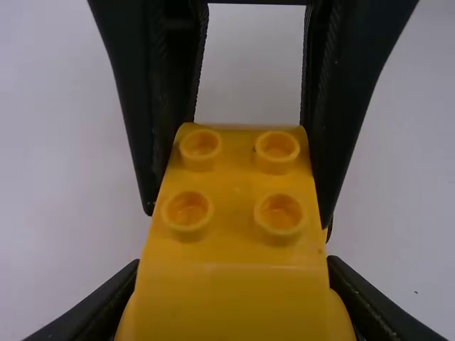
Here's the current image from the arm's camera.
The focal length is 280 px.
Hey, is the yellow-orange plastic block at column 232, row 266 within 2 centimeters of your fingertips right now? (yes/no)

No.

